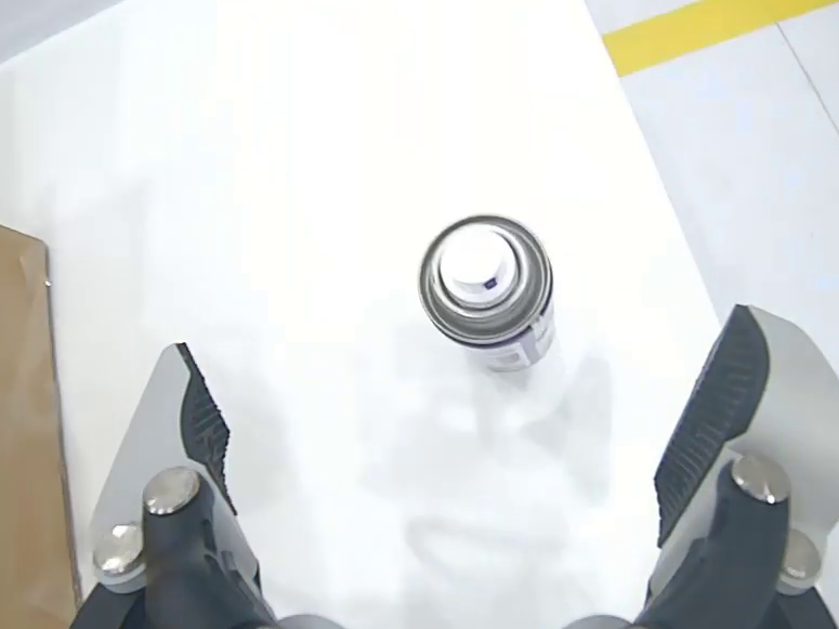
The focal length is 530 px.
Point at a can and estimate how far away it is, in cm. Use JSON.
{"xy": [486, 272], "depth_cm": 15.2}
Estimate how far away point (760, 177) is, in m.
0.858
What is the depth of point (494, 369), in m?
0.259
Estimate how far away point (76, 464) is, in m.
0.293
